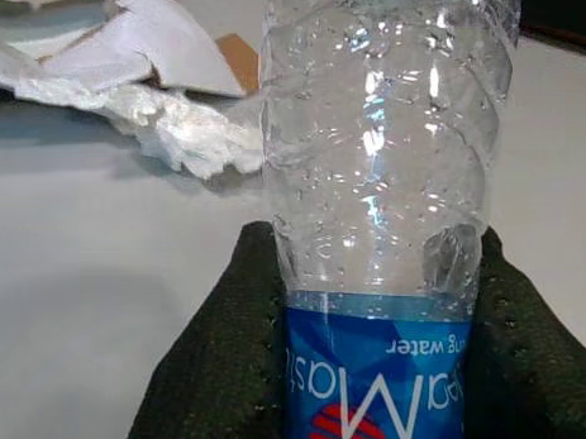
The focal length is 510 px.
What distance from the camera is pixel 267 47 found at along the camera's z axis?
9.1 cm

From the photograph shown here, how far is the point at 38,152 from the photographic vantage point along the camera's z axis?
23.5 centimetres

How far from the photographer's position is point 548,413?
0.057m

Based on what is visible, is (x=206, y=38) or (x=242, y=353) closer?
(x=242, y=353)

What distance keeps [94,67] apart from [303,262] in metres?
0.223

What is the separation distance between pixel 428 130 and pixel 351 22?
22mm

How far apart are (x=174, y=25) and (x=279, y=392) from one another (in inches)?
10.61

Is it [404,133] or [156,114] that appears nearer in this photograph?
[404,133]

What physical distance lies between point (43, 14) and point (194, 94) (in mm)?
115

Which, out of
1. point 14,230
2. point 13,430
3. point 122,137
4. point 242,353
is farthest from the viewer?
point 122,137

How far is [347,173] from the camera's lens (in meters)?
0.073

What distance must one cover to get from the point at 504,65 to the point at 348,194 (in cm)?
3.8

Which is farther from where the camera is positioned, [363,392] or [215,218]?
[215,218]

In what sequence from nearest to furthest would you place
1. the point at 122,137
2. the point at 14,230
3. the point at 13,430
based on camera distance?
the point at 13,430 < the point at 14,230 < the point at 122,137

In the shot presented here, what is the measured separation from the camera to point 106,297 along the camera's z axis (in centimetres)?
17.8

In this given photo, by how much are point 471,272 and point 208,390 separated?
0.038 m

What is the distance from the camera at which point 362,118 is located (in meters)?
0.076

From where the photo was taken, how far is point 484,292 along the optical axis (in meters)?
0.071

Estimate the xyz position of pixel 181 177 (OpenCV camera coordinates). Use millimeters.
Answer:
(-50, -19, 236)

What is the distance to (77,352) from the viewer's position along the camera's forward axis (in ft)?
0.527

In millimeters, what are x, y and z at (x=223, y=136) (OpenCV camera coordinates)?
(-31, -38, 235)

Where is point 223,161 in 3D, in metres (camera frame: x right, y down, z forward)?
(-0.030, -0.025, 0.225)

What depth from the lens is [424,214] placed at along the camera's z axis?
0.071 meters
